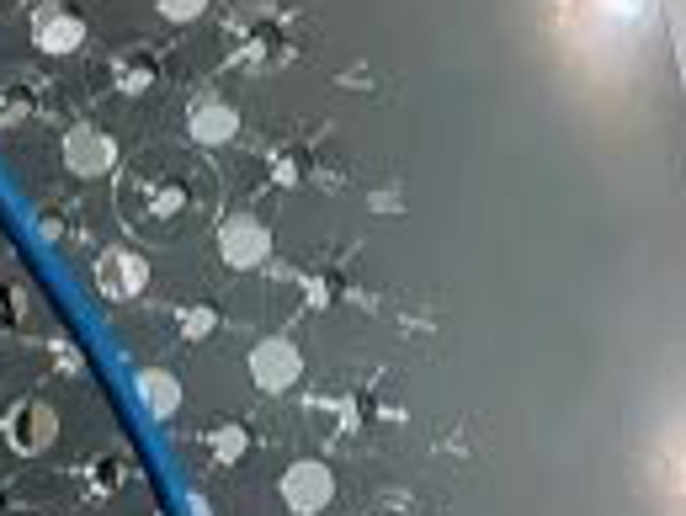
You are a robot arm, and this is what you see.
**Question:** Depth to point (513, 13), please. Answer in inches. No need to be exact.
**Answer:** 10 inches

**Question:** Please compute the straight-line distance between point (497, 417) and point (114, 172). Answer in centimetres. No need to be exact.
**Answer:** 7 centimetres

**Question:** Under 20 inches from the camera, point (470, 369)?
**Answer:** yes

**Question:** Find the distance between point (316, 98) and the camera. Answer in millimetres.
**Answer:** 256 millimetres

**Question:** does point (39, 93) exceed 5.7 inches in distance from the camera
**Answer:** yes

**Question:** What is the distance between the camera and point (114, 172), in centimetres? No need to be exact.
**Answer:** 25 centimetres

